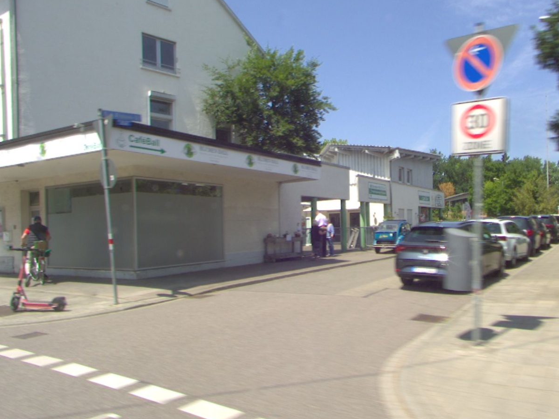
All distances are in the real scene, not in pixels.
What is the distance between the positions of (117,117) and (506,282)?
9159 millimetres

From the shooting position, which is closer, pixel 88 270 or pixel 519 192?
pixel 88 270

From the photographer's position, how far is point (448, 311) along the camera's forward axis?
747cm

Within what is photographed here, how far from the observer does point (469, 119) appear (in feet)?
17.1

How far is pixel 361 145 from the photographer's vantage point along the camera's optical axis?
32208 millimetres

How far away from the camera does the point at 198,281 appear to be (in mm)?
12299

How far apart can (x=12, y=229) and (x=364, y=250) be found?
1597cm

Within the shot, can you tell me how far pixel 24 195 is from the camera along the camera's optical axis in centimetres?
1650

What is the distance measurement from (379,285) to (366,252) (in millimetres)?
12082

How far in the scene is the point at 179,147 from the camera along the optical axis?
11.4 m

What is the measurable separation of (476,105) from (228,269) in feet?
37.5

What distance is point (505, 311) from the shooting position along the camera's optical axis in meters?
6.74

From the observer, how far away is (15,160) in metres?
12.2

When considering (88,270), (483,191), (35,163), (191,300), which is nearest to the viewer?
(191,300)

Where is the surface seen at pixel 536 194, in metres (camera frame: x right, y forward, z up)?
(29.70, 50.64, 1.73)

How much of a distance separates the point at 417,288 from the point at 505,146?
17.9 ft

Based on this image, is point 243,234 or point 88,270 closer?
point 88,270

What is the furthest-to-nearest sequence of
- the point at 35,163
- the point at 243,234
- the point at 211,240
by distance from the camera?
the point at 243,234 → the point at 211,240 → the point at 35,163

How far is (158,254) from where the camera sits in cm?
1346

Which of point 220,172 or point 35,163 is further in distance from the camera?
point 220,172

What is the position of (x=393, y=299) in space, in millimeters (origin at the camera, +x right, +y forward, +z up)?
(2222, 8757, -1679)

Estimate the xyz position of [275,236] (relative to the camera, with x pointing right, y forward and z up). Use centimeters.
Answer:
(-12, 1754, -100)

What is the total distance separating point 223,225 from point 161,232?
256cm
